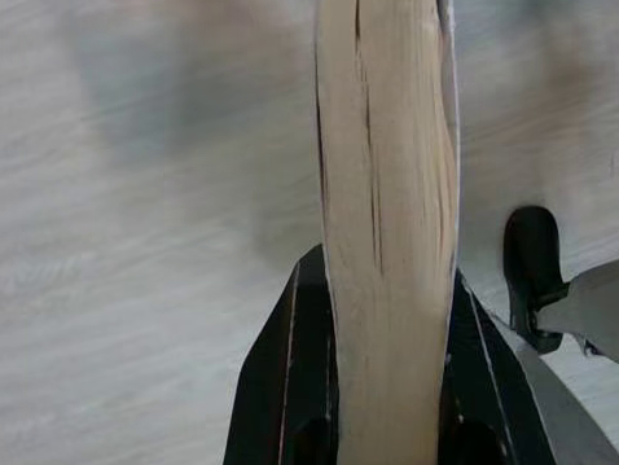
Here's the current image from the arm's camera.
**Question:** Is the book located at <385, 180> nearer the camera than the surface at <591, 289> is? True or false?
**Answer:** True.

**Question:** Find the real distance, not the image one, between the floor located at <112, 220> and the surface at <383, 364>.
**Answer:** 25.3 inches.

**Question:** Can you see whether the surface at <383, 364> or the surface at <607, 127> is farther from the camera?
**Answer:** The surface at <607, 127>.

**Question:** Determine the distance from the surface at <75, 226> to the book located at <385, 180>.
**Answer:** 26.1 inches.

